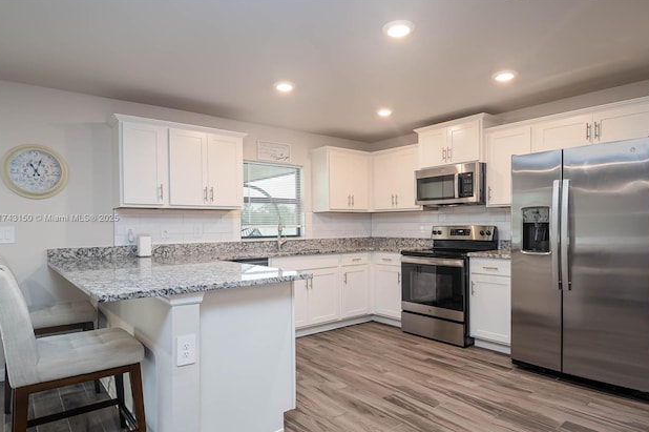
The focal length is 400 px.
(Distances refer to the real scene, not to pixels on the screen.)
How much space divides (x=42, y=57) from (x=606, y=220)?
3992mm

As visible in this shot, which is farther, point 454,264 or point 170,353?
point 454,264

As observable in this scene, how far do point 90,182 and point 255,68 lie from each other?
70.0 inches

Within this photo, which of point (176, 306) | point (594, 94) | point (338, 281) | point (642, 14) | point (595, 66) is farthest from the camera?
point (338, 281)

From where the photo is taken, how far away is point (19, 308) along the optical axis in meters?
1.61

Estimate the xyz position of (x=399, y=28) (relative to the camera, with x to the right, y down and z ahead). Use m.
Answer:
(0.43, -1.08, 2.34)

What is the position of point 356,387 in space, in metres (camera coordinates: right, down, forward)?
(0.23, 1.24, 2.91)

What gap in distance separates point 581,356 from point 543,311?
38 cm

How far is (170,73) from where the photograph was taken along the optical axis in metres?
3.00

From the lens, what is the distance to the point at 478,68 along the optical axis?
2.98m

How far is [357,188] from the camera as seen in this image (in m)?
5.05

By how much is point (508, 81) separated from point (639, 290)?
1763 millimetres

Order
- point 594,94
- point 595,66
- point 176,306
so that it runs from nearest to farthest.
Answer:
point 176,306
point 595,66
point 594,94

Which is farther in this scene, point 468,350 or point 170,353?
point 468,350

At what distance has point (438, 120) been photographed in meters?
4.40

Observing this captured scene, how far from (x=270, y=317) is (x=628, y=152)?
2572mm

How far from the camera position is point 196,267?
2.54 meters

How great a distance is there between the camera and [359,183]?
199 inches

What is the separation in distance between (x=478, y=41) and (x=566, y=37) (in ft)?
1.71

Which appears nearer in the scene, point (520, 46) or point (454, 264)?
point (520, 46)

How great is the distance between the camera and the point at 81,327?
2.75 metres

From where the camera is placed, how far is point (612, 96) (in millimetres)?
3423

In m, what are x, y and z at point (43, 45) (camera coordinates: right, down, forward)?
(-1.77, -1.07, 2.53)
